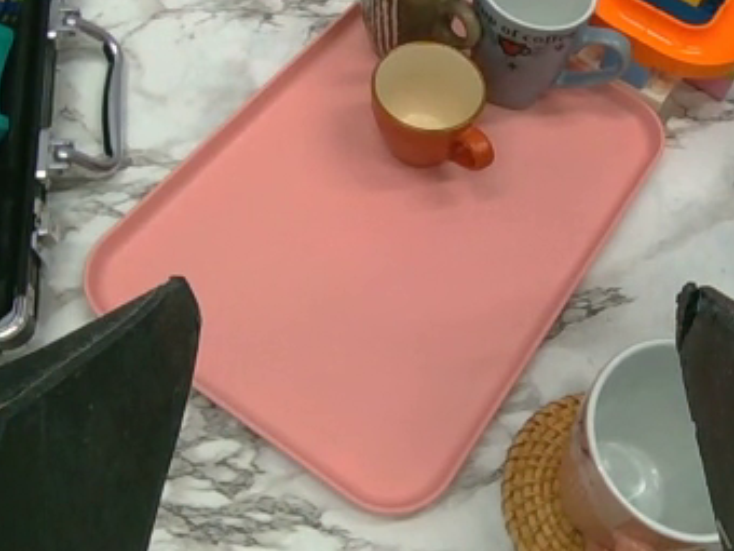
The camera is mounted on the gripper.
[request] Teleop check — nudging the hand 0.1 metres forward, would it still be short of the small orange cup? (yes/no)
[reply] Yes
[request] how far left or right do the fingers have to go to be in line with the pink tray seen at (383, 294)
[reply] Left: 0.042 metres
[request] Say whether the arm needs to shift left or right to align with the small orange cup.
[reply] Left
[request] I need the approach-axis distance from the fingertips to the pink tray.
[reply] 0.176 metres
